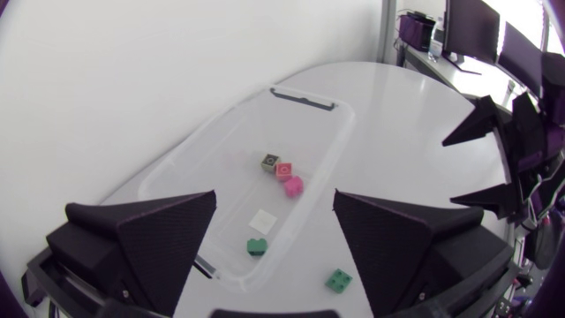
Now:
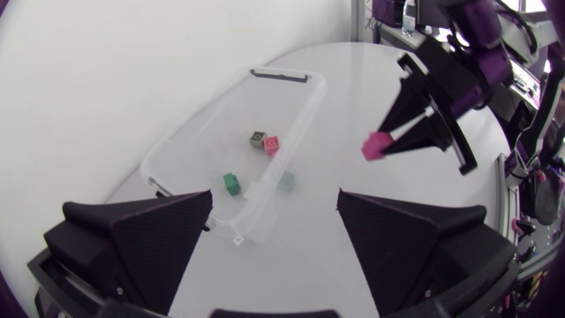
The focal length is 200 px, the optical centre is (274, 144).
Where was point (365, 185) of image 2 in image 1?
hidden
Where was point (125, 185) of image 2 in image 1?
[121, 190]
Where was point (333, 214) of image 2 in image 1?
[340, 255]
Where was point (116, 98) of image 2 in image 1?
[123, 98]
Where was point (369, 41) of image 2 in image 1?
[393, 62]
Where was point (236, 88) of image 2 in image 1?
[252, 107]
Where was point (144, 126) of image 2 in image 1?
[151, 131]
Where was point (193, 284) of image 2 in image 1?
[184, 306]
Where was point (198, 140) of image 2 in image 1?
[204, 163]
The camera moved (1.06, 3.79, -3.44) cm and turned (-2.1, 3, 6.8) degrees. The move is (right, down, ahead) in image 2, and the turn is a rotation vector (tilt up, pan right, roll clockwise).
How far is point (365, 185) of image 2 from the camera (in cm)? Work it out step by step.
Match in image 1: hidden, so can't triangulate
Depth by eye ≈ 36.0 cm
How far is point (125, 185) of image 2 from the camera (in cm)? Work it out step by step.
Match in image 1: (121, 190)
Lens distortion: too large to triangulate
Depth by eye ≈ 44.6 cm
